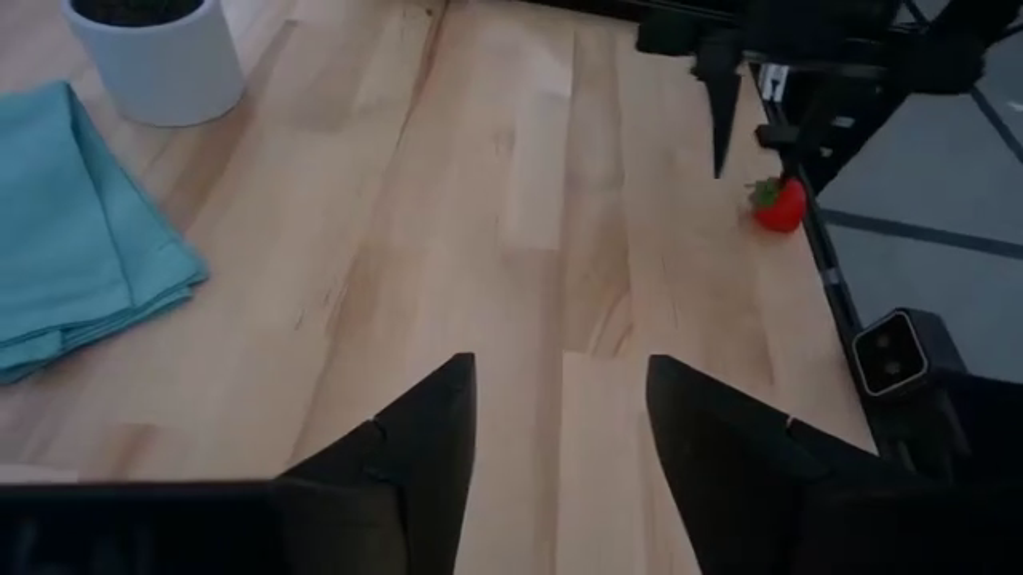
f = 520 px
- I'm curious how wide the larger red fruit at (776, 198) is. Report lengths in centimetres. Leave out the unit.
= 4.0
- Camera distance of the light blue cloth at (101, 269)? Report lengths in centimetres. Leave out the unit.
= 30.0
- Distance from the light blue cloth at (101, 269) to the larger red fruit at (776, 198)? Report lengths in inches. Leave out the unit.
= 18.5
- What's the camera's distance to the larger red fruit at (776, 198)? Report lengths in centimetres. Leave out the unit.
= 41.2
